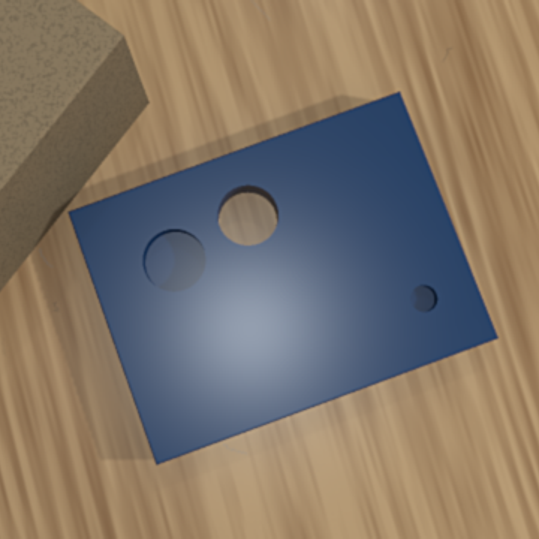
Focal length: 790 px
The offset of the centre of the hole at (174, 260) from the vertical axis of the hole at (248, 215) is 2.8 centimetres.
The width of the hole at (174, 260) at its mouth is 2.1 centimetres.
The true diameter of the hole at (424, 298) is 0.9 centimetres.
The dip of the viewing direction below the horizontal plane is 84°.
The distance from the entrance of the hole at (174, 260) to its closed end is 0.7 centimetres.
